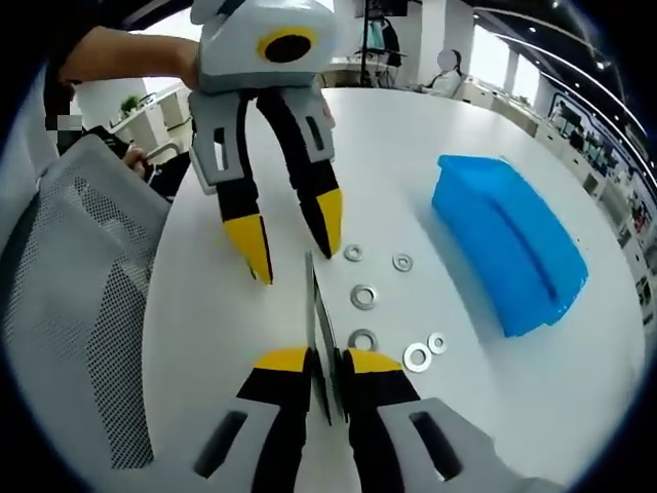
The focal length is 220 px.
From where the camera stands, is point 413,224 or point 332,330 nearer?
point 332,330

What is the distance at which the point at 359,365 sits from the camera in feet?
0.28

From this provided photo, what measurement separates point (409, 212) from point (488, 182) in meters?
0.12

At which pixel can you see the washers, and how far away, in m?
(364, 296), 0.146 m

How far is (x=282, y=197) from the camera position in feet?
0.68

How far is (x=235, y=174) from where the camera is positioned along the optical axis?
0.355 ft

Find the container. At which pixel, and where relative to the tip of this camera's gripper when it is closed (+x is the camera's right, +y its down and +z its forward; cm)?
(513,267), offset (12.5, -4.9, -1.4)

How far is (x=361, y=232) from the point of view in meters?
0.18

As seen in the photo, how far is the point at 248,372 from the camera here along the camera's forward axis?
0.368 ft

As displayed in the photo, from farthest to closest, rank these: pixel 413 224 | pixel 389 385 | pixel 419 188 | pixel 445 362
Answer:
pixel 419 188
pixel 413 224
pixel 445 362
pixel 389 385

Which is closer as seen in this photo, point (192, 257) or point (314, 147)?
point (314, 147)

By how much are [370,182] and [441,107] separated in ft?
1.71

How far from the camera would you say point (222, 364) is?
0.372 feet

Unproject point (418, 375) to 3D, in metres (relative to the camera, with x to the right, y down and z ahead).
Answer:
(0.055, 0.079, 0.112)

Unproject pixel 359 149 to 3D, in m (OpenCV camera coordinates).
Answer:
(0.040, -0.136, 0.269)

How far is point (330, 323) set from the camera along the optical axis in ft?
0.44

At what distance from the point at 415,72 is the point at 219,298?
14.444ft

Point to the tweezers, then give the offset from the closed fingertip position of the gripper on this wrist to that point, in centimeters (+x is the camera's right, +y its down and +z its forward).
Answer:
(316, 309), offset (-1.3, -2.2, 1.4)

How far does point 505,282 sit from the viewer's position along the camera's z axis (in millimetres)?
122

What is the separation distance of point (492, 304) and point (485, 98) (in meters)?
3.10
